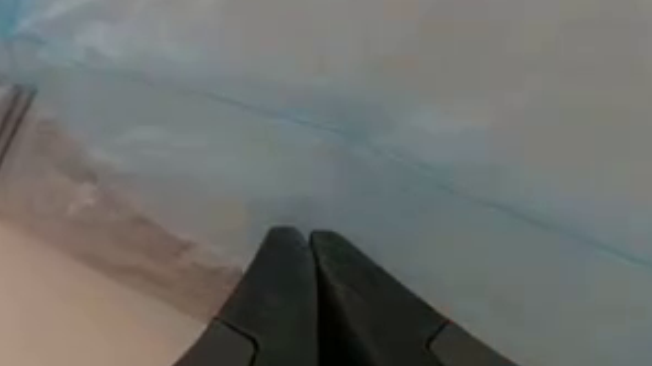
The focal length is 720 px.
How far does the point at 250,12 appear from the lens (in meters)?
0.115

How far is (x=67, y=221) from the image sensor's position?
0.120 m

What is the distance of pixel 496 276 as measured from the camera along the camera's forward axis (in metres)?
0.114

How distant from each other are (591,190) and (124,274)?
0.253 ft

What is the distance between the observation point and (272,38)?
0.115 meters

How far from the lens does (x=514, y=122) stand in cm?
11.2

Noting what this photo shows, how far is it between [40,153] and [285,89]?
4.3 cm

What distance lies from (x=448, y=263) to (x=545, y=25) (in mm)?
39

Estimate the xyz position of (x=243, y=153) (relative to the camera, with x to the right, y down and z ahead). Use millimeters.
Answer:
(-14, -5, 115)

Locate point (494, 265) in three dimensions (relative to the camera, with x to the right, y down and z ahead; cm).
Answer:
(2.5, 1.3, 11.4)

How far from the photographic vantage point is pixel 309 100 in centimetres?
11.5

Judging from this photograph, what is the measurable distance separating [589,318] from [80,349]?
0.088 meters

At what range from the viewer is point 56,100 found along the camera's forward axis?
0.116 m

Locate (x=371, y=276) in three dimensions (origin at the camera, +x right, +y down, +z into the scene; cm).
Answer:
(0.5, 1.1, 8.8)

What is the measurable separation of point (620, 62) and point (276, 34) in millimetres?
52

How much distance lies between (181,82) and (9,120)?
1.20 inches

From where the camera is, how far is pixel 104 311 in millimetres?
128

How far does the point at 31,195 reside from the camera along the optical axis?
0.119 m
